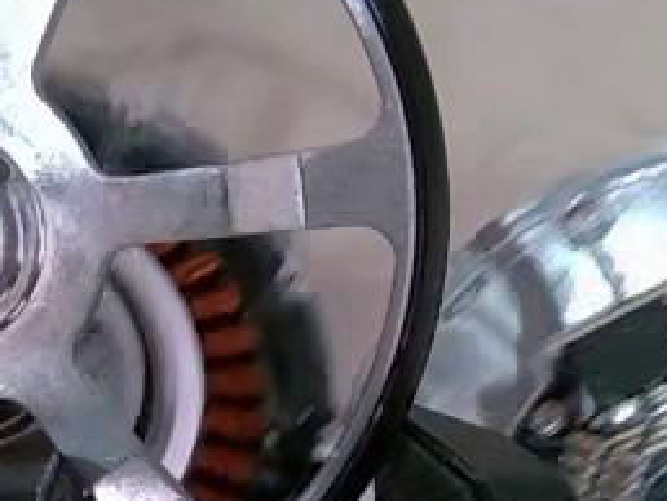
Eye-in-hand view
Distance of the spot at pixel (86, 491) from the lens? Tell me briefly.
From the viewpoint of this photo, the spot at pixel (86, 491) is 8.8 centimeters away.
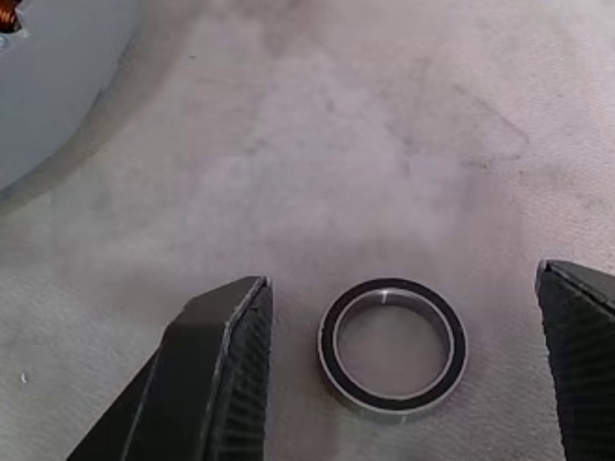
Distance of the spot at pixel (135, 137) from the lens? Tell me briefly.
From the viewpoint of this photo, the spot at pixel (135, 137) is 12.3 centimeters away.
